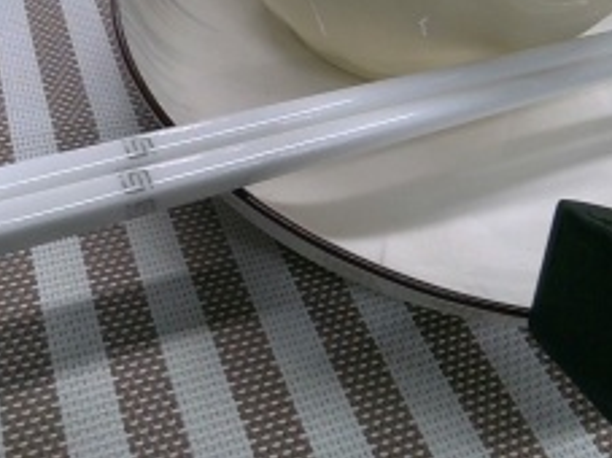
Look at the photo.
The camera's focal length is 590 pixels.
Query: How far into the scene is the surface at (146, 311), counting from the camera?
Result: 4.9 inches
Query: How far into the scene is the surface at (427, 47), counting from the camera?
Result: 5.5 inches
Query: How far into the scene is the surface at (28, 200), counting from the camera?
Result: 3.2 inches
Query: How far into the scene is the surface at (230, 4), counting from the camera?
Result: 7.0 inches
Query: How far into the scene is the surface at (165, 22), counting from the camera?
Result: 6.1 inches
